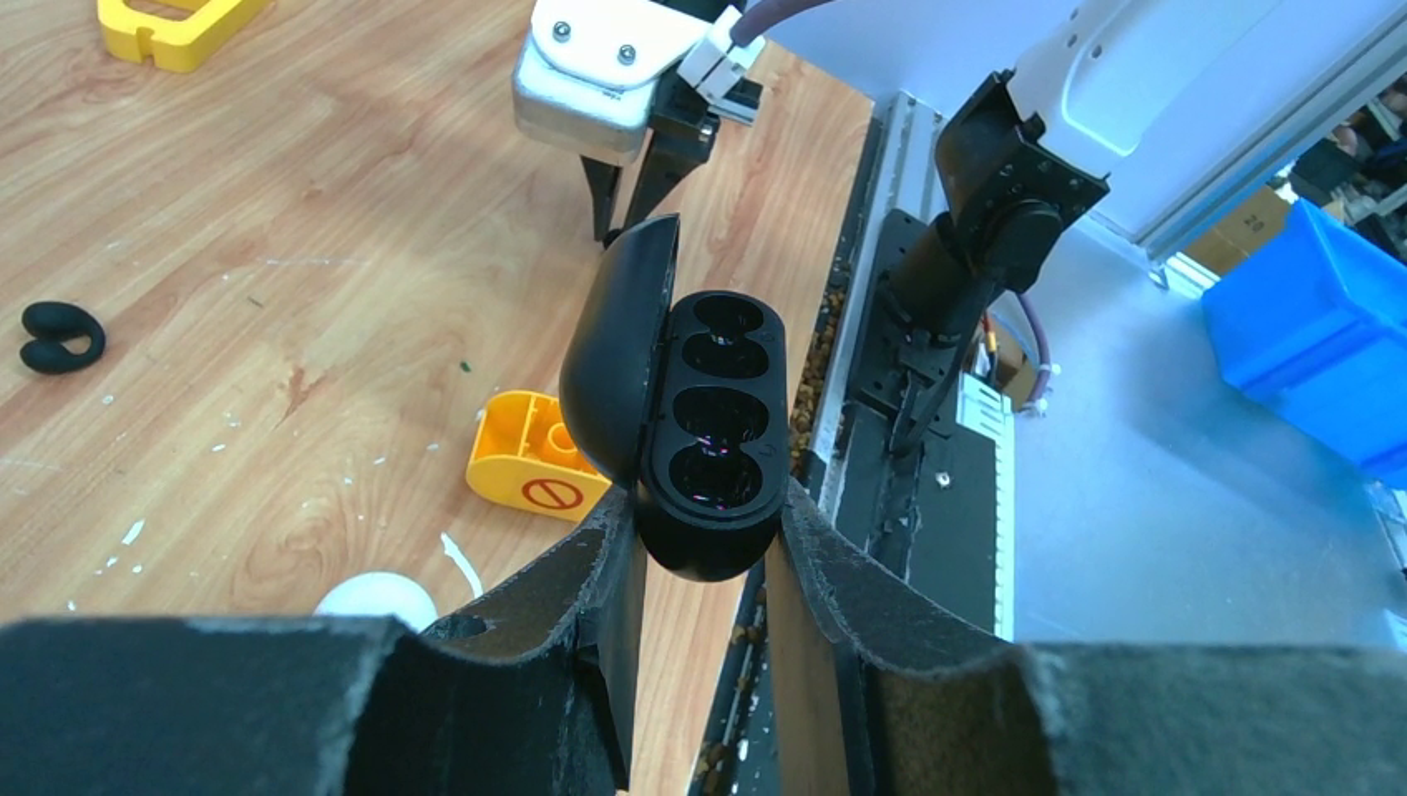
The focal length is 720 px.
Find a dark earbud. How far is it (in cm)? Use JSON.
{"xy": [55, 322], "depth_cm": 25.2}
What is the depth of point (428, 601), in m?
0.245
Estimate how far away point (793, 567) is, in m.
0.099
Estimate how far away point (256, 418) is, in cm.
27.2
